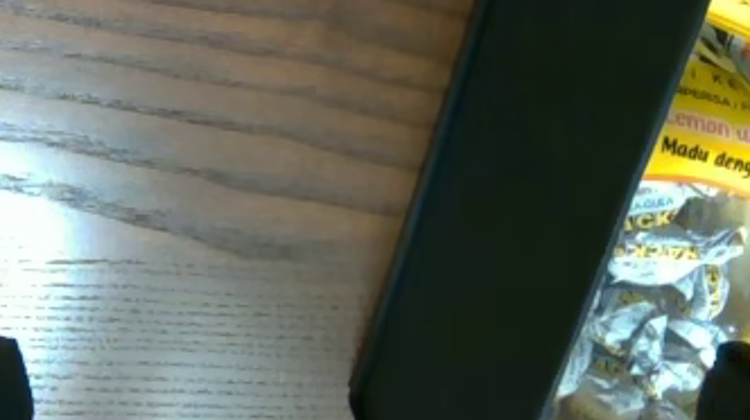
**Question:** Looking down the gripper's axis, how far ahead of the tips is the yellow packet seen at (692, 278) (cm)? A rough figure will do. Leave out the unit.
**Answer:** 9

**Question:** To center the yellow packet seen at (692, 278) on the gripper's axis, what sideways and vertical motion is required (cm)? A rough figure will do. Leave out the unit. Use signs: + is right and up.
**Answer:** (+9, -5)

